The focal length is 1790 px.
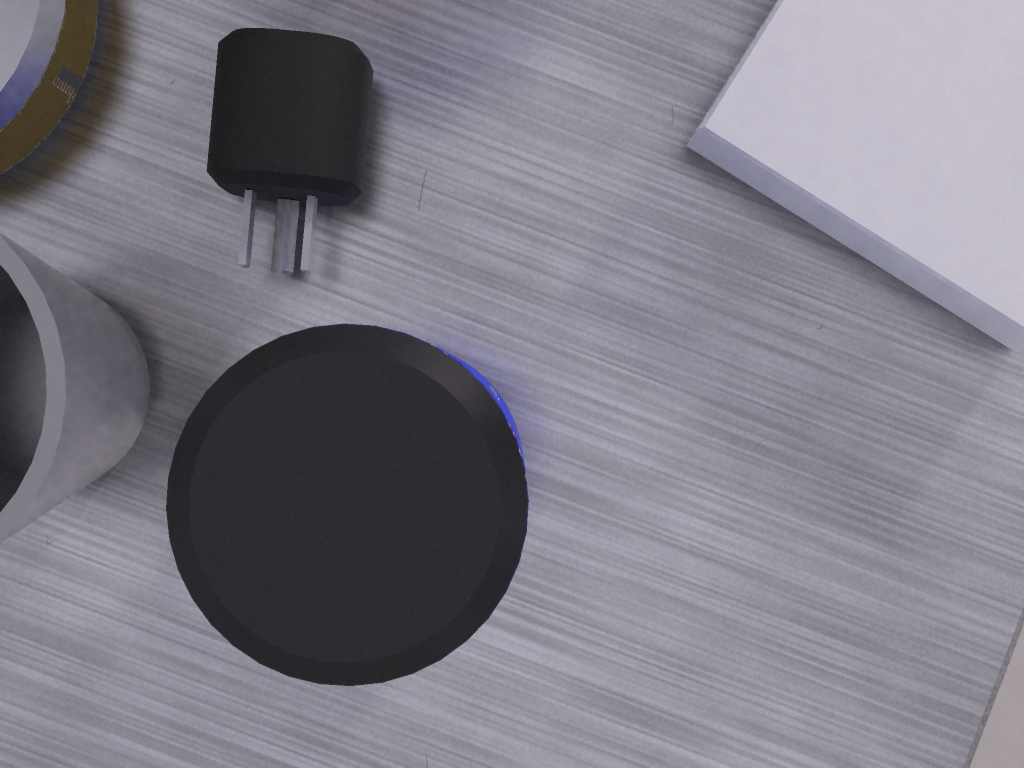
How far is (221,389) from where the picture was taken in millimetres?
261

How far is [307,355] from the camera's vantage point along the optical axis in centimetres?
25.8

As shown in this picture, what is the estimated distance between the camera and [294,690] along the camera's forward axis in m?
0.39

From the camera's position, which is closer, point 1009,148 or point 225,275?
point 1009,148

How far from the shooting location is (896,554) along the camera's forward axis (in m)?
0.39

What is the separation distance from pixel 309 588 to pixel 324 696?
140 millimetres

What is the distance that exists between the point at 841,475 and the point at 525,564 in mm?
72

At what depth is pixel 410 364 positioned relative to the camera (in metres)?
0.26

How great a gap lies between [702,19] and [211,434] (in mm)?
181

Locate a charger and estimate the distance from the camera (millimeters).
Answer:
[289,130], 354 millimeters

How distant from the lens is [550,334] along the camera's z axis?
0.39m

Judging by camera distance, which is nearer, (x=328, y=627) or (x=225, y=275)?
(x=328, y=627)

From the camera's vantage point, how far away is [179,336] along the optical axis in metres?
0.39

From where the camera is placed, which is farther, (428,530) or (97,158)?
(97,158)

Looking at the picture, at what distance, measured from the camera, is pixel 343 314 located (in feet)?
1.29

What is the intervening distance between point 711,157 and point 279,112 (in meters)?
0.10

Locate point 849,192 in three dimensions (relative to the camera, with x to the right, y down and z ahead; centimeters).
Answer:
(6.9, -3.9, 36.4)

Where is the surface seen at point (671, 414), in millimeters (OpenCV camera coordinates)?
(35, 7, 392)
